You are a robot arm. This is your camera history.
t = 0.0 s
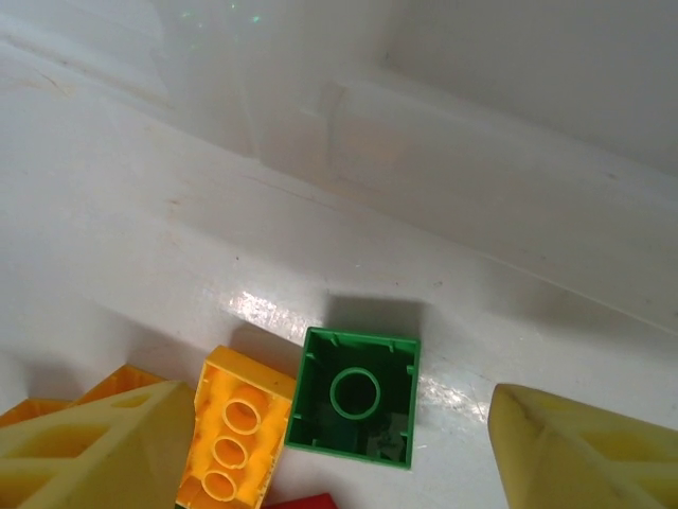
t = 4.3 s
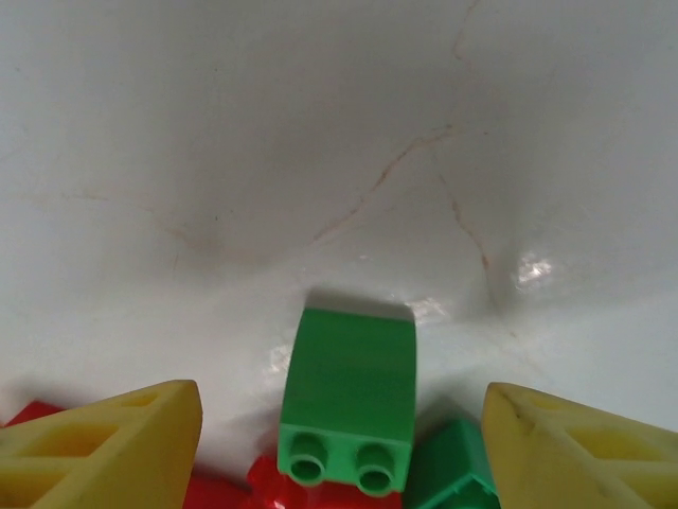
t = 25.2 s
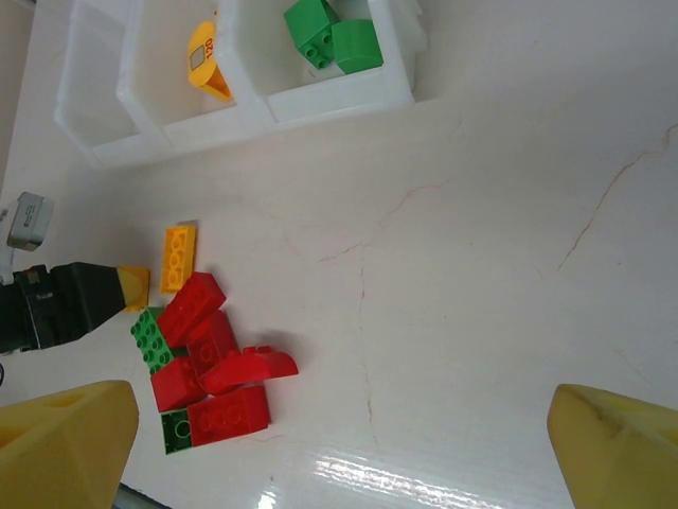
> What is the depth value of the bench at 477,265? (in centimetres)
Roughly 25.0 cm from the viewpoint.
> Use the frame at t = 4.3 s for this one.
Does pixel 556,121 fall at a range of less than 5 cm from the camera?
no
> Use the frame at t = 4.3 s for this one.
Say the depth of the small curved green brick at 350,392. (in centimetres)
It's 10.0 cm away.
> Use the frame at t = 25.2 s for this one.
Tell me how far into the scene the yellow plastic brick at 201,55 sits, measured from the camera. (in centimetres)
The camera is 37.0 cm from the yellow plastic brick at 201,55.
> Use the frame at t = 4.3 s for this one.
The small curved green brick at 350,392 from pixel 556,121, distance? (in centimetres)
Around 7.9 cm, point to point.
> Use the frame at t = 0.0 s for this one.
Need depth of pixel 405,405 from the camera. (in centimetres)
11.4 cm, roughly.
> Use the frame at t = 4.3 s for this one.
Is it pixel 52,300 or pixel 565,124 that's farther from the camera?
Pixel 52,300, by depth.
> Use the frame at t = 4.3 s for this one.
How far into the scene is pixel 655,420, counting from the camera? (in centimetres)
Its depth is about 11.8 cm.
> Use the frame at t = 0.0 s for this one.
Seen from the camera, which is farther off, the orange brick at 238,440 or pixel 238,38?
Looks like the orange brick at 238,440.
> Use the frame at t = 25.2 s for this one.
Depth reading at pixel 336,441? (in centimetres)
Pixel 336,441 sits about 28.1 cm away.
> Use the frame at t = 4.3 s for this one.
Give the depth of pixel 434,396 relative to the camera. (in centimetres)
I'd say 12.3 cm.
